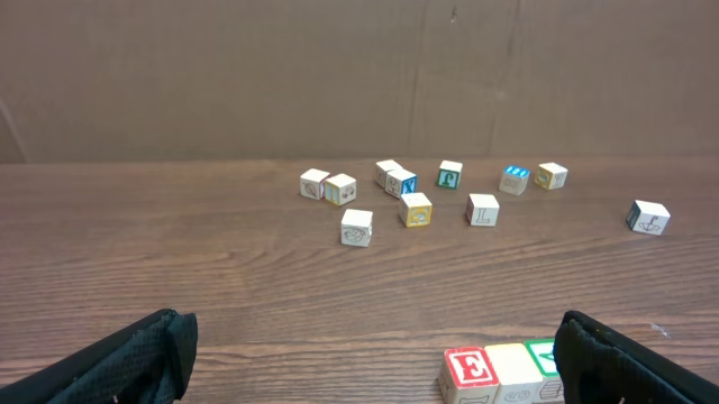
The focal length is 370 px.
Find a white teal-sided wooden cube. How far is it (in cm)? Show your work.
Location: (647, 218)
Edge pixels: (645, 233), (650, 202)
Size in the image = sqrt((650 - 645)^2 + (233 - 202)^2) = 31 px
Physical size: about 3.9 cm
Distance from the camera = focal length * physical size / size in the image = 370 * 3.9 / 31 = 46.5 cm
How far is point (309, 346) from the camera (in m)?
0.29
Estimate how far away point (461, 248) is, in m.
0.41
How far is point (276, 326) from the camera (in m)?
0.31
